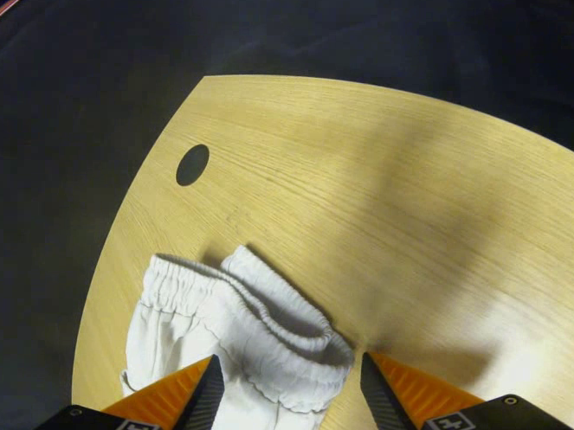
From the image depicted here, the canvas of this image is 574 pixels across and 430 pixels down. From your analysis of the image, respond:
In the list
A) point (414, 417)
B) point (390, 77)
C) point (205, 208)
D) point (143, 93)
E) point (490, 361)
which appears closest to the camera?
point (414, 417)

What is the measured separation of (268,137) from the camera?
254mm

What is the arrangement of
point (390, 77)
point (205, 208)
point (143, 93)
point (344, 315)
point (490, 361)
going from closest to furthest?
1. point (490, 361)
2. point (344, 315)
3. point (205, 208)
4. point (143, 93)
5. point (390, 77)

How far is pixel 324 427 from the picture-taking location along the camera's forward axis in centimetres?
12.8

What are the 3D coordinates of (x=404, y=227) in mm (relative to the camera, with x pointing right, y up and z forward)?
(72, -7, 160)

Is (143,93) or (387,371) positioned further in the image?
(143,93)

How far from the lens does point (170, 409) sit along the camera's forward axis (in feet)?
0.241

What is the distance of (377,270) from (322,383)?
0.083 m

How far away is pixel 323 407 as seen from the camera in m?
0.123

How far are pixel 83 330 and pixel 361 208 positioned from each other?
533 mm

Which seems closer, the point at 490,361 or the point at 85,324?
the point at 490,361

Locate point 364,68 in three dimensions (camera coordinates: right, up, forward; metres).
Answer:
(0.144, 0.317, 0.444)

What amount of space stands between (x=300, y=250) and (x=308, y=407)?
0.392 feet

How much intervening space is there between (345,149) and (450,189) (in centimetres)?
8.6

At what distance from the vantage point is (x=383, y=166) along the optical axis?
182 mm

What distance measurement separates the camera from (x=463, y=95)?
19.21 inches

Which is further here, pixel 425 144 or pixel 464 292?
pixel 425 144

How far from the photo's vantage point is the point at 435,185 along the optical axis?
157 mm

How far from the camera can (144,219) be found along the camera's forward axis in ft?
1.096

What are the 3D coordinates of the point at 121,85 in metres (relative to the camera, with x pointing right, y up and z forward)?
(-0.222, 0.210, 0.292)

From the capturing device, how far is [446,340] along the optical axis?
0.121m

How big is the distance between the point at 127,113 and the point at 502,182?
16.98 inches

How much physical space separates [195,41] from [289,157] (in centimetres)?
31.1
